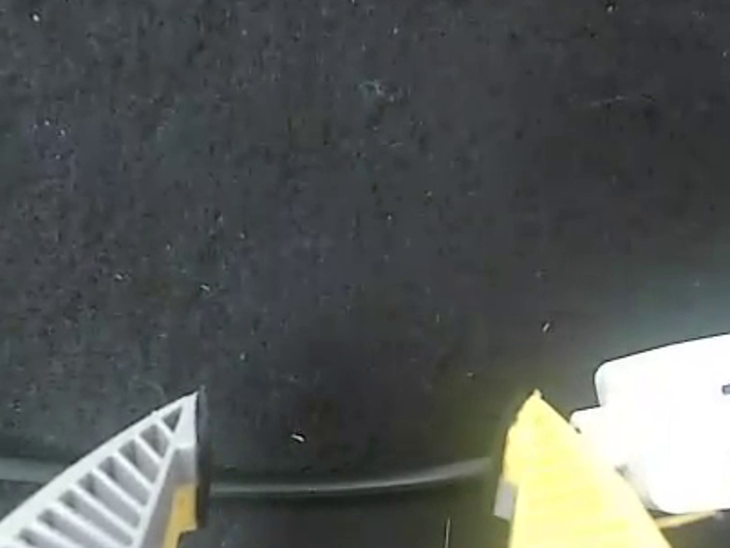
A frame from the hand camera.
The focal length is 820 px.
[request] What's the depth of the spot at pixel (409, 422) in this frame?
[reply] 15.4 centimetres
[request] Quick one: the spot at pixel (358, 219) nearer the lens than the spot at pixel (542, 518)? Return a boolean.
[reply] false
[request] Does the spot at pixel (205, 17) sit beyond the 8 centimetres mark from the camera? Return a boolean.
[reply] true
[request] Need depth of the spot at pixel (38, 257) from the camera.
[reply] 14.8 centimetres
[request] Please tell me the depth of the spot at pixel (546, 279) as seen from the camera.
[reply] 16.2 centimetres
